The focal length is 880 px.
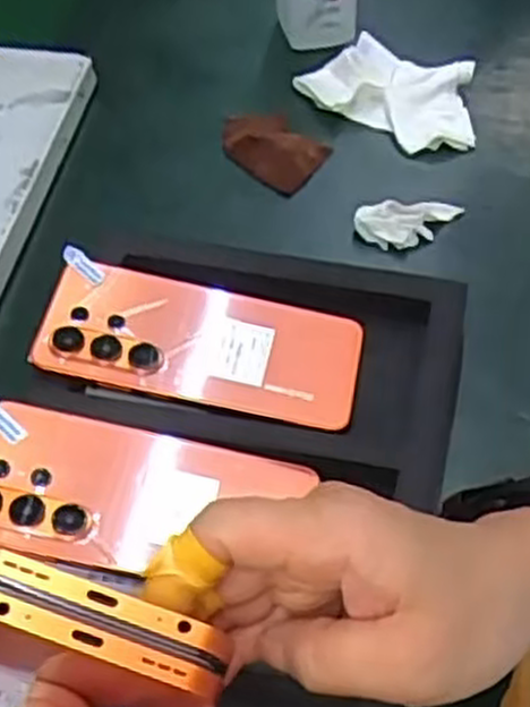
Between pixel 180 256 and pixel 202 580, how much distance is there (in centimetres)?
29.7

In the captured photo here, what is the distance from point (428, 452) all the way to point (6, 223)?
11.46 inches

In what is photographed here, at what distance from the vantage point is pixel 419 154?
63.8 centimetres

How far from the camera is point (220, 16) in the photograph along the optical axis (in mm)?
703

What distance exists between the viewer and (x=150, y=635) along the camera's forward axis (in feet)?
0.759

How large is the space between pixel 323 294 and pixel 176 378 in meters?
0.103

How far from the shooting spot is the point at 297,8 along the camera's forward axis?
67.1 centimetres

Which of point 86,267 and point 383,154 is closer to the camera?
point 86,267

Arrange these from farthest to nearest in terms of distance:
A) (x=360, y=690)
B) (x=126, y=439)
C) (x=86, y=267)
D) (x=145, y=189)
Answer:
(x=145, y=189), (x=86, y=267), (x=126, y=439), (x=360, y=690)

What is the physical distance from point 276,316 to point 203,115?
7.62 inches

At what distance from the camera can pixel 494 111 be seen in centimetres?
66.6

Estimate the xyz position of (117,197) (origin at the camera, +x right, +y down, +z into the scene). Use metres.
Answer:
(-0.092, -0.096, 0.587)

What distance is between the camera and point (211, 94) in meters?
0.643

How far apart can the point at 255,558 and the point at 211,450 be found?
0.188 metres

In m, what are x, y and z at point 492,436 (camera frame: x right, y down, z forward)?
(0.124, 0.045, 0.471)

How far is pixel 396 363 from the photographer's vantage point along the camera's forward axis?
19.52 inches

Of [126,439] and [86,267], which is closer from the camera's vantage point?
[126,439]

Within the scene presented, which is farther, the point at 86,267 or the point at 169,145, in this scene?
the point at 169,145

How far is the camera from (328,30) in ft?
2.228

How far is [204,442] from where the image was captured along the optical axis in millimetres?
450

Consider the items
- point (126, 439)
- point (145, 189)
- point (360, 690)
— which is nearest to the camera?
point (360, 690)

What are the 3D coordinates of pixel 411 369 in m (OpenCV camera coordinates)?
(0.083, 0.010, 0.493)

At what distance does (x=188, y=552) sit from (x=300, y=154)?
0.411m
